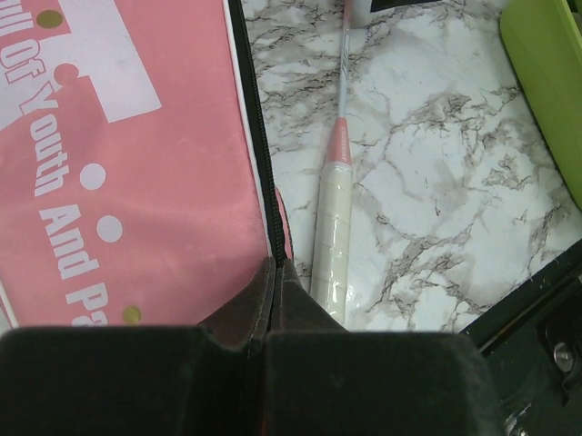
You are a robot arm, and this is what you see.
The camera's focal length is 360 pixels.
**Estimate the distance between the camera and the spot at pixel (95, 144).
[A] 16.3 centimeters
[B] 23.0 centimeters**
[A] 16.3 centimeters

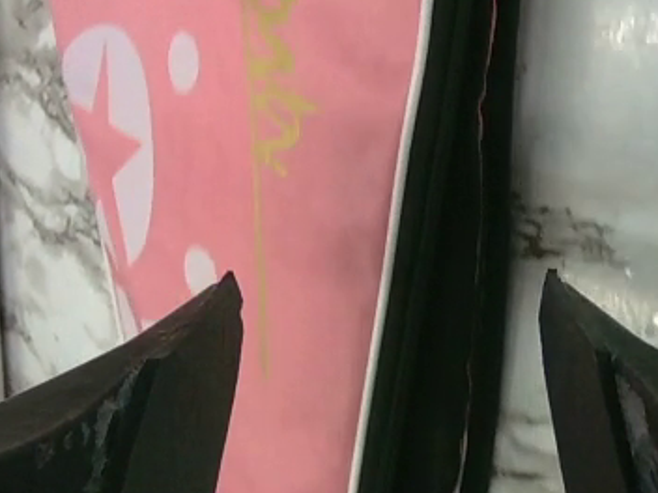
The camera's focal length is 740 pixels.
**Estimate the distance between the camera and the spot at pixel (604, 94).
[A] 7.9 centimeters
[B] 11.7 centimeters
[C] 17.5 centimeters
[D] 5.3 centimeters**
[C] 17.5 centimeters

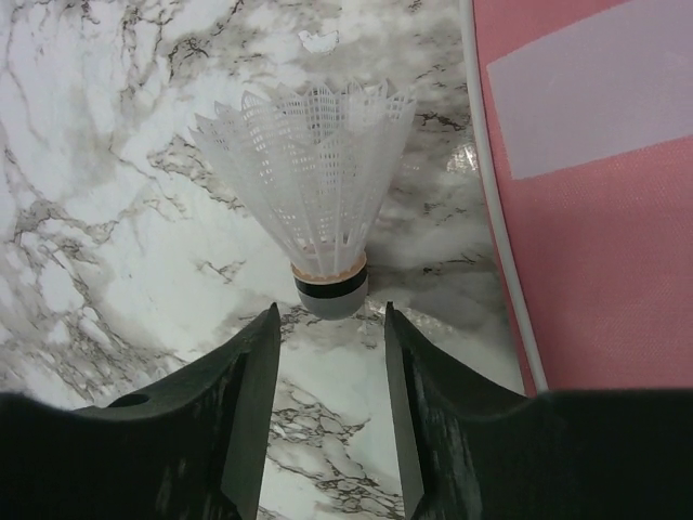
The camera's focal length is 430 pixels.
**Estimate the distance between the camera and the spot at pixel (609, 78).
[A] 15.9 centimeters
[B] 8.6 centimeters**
[B] 8.6 centimeters

